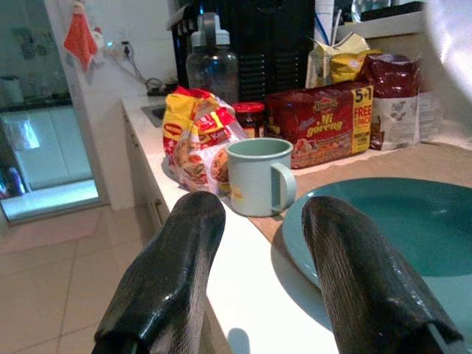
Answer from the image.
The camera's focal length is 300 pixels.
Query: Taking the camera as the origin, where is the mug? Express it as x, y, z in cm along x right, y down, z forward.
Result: (2.1, 0.2, 33.9)
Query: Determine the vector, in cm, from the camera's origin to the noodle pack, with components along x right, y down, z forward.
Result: (13.1, -8.7, 48.4)
